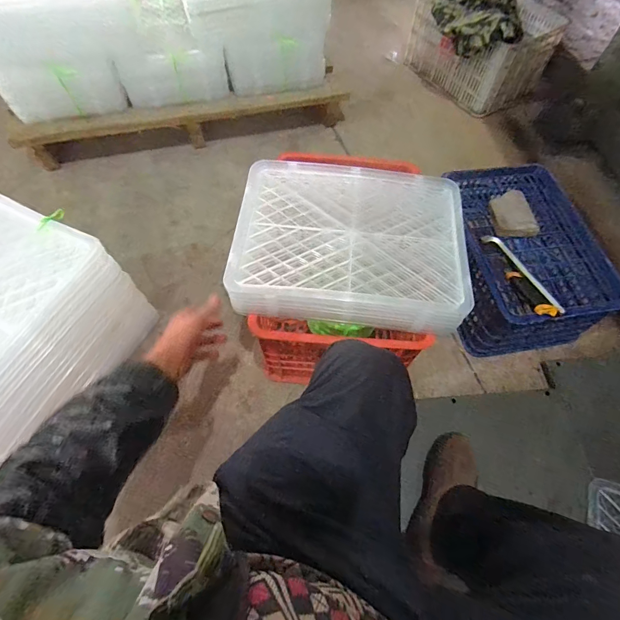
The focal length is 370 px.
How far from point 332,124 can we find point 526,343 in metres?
0.968

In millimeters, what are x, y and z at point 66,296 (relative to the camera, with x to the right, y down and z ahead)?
(-435, -24, 668)

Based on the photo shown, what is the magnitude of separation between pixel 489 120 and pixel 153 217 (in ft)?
4.088

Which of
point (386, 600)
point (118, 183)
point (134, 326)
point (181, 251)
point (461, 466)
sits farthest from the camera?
point (118, 183)

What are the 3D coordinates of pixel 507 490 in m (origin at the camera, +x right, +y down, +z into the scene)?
(0.423, 0.388, 0.781)

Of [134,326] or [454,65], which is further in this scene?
[454,65]

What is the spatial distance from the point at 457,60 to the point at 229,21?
780 mm

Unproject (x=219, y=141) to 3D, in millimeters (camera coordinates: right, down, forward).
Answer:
(-306, -576, 1253)

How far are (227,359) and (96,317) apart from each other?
0.303 meters

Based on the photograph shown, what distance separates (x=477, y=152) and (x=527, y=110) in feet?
0.653

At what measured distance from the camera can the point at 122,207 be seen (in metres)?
1.146

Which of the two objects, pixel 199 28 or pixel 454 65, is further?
pixel 454 65

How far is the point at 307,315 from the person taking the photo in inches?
26.00

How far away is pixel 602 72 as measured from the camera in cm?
108.8

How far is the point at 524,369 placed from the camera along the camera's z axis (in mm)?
916

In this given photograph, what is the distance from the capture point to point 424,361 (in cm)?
89.6

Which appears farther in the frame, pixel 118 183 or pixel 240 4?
pixel 118 183

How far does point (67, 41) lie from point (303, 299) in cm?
97.6

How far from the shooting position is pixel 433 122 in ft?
4.610

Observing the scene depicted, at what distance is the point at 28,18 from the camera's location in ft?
2.941

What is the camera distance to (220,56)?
104.3 cm

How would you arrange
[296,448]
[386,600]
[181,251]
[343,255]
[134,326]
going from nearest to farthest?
[386,600]
[296,448]
[343,255]
[134,326]
[181,251]

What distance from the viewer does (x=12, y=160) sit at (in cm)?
116.1
